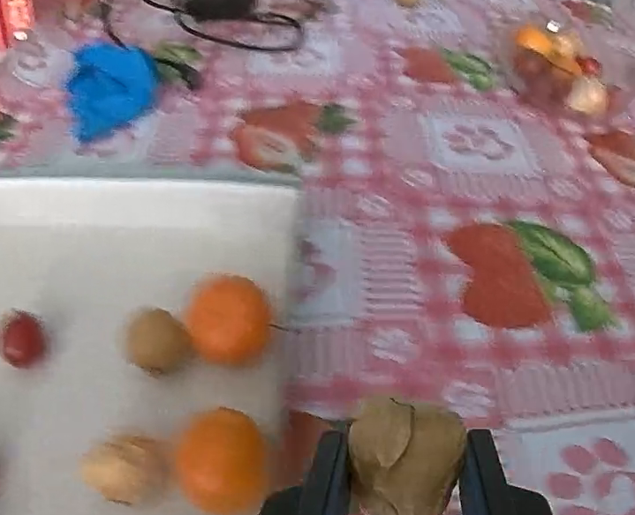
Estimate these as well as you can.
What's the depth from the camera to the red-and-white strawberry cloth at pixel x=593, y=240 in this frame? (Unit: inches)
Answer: approximately 11 inches
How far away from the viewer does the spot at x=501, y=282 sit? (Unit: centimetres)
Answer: approximately 26 centimetres
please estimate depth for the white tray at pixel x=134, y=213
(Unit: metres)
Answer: approximately 0.28 metres
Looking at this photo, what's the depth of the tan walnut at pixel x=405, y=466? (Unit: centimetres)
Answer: approximately 10 centimetres
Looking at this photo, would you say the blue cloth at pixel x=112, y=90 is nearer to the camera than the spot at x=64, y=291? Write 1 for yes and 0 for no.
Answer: 0
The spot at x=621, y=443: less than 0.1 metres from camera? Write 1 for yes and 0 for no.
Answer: 0
